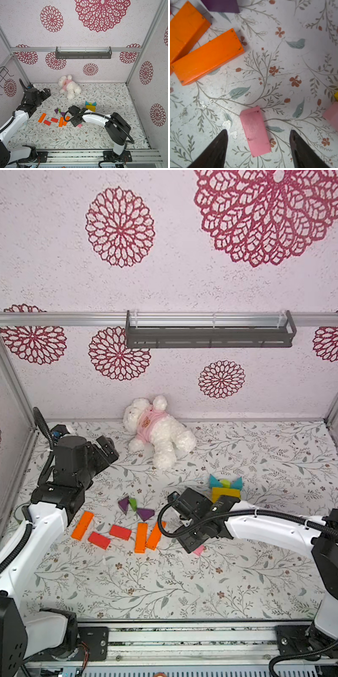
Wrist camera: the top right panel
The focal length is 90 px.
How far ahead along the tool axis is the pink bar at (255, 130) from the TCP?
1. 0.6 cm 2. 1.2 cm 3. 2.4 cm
3
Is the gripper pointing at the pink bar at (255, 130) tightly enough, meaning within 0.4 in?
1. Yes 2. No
2
